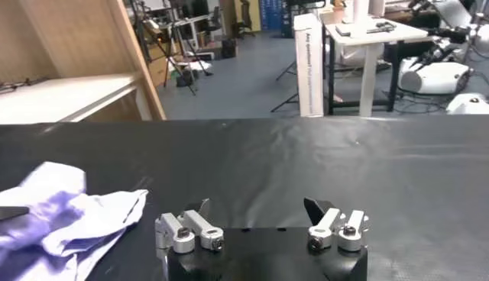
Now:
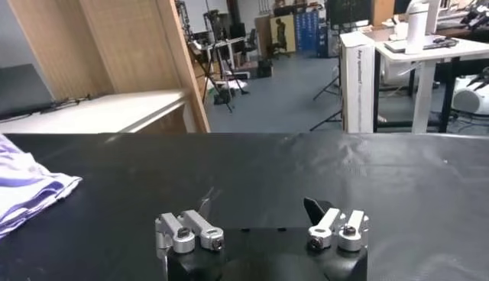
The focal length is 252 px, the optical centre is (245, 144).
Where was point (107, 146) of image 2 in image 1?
[44, 137]
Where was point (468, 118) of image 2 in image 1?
[412, 97]
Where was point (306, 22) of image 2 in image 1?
[270, 0]
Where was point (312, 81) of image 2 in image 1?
[275, 62]
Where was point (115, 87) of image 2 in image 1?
[59, 71]
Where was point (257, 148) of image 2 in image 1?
[195, 135]
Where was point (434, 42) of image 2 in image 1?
[376, 26]
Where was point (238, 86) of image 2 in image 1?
[201, 68]
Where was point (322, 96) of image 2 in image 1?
[284, 77]
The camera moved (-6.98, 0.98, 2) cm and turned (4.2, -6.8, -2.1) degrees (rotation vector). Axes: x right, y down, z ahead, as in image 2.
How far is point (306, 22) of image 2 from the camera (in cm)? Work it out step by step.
In image 1: (270, 0)
Lens distortion: small
Corrected for the turn = (270, 0) rotated by (-4.2, 6.8, 2.1) degrees = (304, 23)
Disparity in x = 304 - 306 = -2 px, too small to triangulate
Depth by eye: about 634.2 cm
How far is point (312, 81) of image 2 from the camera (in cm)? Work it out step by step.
In image 1: (275, 62)
Lens distortion: small
Corrected for the turn = (275, 62) rotated by (-4.2, 6.8, 2.1) degrees = (308, 82)
Disparity in x = 308 - 312 = -4 px, too small to triangulate
Depth by eye: about 415.9 cm
